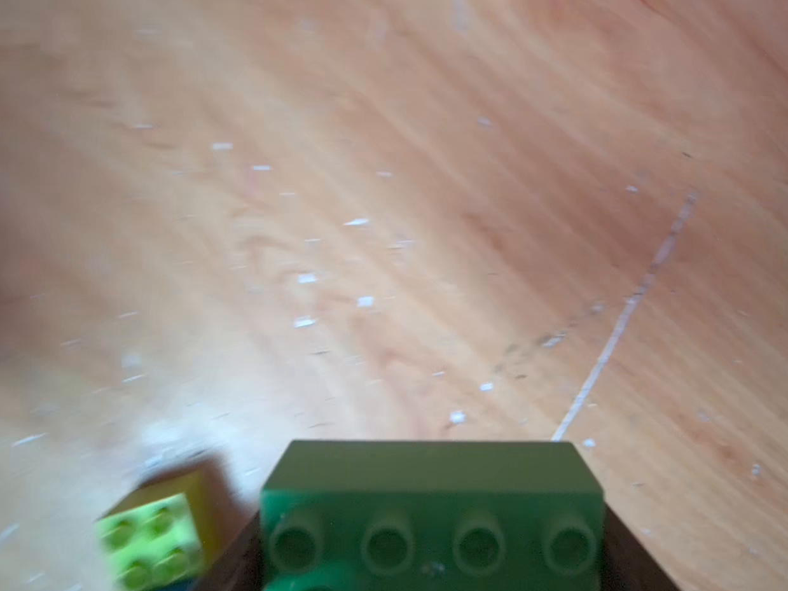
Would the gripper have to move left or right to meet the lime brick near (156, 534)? Left.
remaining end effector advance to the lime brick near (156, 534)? Estimated 2 in.
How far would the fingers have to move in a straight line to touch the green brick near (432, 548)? About 1 in.
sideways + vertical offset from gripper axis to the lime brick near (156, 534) Go 4 in left and 3 in down.
